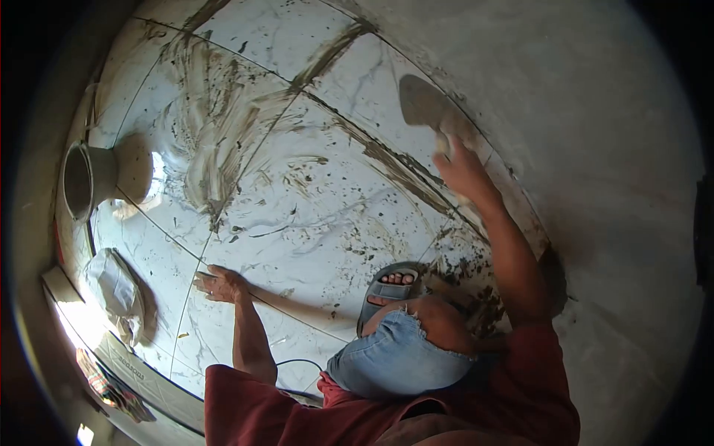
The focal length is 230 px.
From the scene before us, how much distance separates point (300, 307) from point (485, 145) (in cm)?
69.9

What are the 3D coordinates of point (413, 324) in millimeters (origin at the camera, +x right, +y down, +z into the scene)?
(56, 101, 235)

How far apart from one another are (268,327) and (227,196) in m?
0.385

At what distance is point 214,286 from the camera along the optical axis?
489 millimetres

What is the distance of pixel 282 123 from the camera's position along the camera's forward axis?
0.460 m

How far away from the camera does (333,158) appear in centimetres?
50.2

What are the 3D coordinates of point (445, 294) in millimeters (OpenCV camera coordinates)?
(254, 191, 656)

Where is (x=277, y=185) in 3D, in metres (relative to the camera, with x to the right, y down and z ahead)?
(-0.198, -0.108, 0.496)

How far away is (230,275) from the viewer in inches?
19.80

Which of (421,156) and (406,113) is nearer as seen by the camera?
(406,113)

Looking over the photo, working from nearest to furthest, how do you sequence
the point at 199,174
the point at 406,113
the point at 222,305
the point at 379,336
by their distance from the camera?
1. the point at 379,336
2. the point at 406,113
3. the point at 199,174
4. the point at 222,305

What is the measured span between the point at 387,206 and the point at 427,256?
0.187m

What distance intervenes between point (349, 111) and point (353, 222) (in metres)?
0.269

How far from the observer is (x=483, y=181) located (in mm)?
306

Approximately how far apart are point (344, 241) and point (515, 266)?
39.1 centimetres

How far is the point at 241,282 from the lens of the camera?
0.519 meters

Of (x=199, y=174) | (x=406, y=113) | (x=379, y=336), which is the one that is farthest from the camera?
(x=199, y=174)

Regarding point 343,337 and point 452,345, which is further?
point 343,337

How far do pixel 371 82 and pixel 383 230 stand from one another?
1.229 feet

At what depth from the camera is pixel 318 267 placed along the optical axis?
1.855 ft

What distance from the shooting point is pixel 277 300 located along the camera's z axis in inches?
22.54

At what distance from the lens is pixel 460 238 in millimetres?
626
